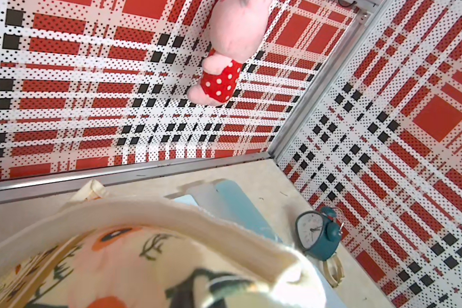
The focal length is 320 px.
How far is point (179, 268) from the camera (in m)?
0.114
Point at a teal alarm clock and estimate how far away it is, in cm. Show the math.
Position in the image: (316, 224)
Opposite edges: (298, 241), (340, 229)
Apparent size = √((340 - 298)² + (241 - 229)²) = 44 px
Actual size ≈ 9.0 cm
Distance = focal length × actual size / apparent size = 320 × 9.0 / 44 = 65.5 cm
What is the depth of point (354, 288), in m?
0.695
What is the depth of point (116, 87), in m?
0.571
